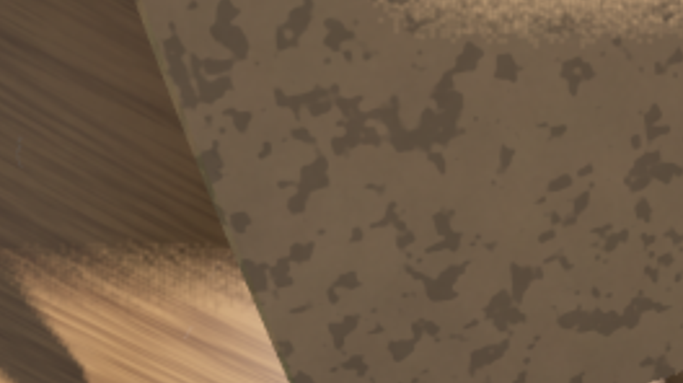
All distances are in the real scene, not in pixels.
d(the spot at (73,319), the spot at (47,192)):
22 mm
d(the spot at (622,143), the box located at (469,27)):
16 mm
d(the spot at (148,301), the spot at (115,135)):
27 mm
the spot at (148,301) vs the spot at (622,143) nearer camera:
the spot at (622,143)
